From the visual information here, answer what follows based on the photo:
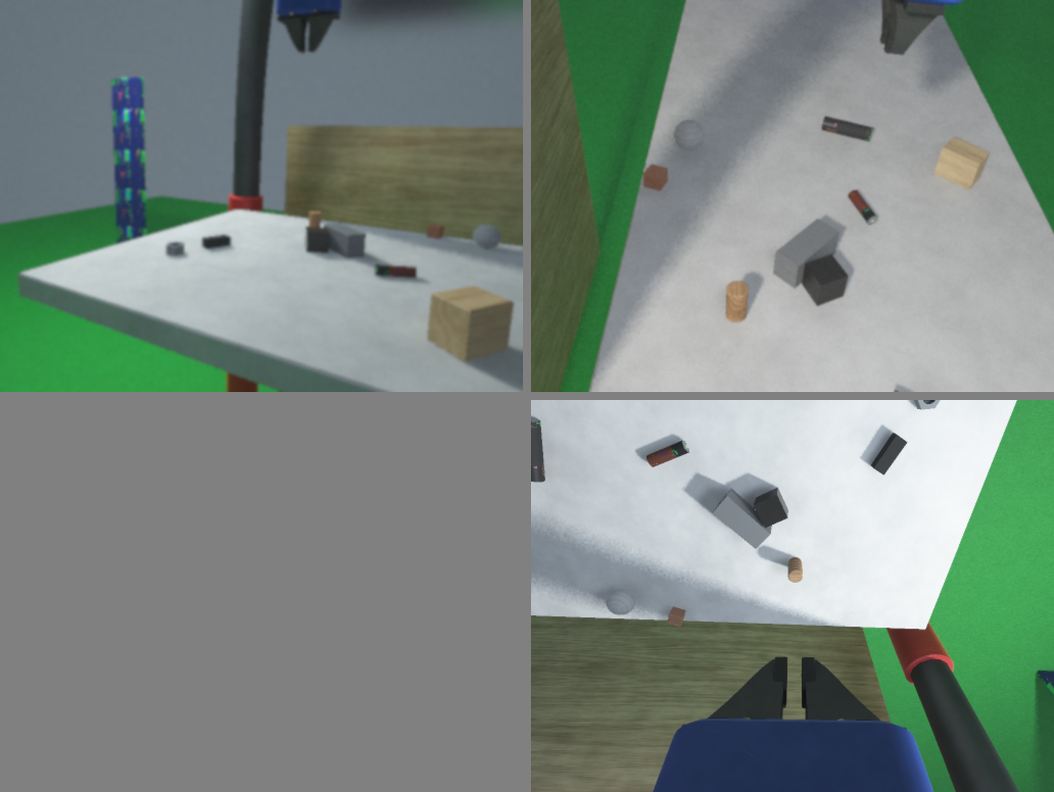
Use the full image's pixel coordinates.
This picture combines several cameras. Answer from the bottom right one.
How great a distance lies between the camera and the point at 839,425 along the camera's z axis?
35.3 cm

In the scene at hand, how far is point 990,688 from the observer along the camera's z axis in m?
2.023

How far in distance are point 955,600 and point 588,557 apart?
5.411ft

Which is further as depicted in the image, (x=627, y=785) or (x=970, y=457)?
(x=627, y=785)

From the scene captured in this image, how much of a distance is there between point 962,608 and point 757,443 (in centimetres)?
162.0

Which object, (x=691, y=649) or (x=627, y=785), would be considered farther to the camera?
(x=691, y=649)

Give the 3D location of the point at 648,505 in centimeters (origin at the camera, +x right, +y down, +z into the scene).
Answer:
(-19.5, -12.2, 40.6)

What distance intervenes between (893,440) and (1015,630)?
1.844 meters

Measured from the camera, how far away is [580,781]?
22.68 inches

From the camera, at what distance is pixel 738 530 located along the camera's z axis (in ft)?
1.281

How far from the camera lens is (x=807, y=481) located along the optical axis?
38.9 centimetres

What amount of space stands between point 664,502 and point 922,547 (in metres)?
0.369

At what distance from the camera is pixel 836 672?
32.69 inches

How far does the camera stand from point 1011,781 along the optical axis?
1.230 feet

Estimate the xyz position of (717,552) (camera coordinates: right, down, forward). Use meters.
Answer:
(-0.112, -0.065, 0.446)

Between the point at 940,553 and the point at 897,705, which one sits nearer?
the point at 940,553

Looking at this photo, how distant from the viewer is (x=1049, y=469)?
1229 mm
